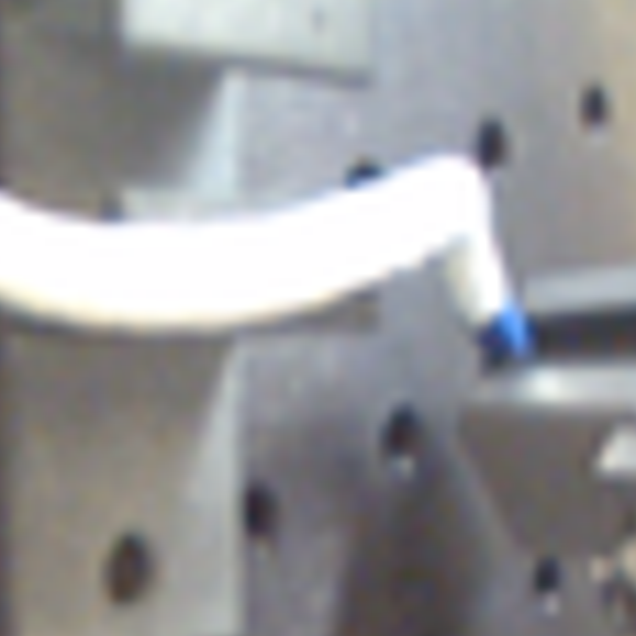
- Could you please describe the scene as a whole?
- A bright white, tube-like object enters from the left, curves across the view and bends downward to a blue tip. Behind it are grey, metallic-looking surfaces with several dark round holes. The image is blurry, so finer details are difficult to make out.
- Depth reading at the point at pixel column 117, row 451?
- 11.7 centimeters
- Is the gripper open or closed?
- It cannot be determined from this photo whether the gripper is open or closed.
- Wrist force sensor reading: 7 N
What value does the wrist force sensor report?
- 7 N
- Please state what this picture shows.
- The picture shows a blurry close view of a curved white object with a small blue tip in front of grey surfaces dotted with dark holes.
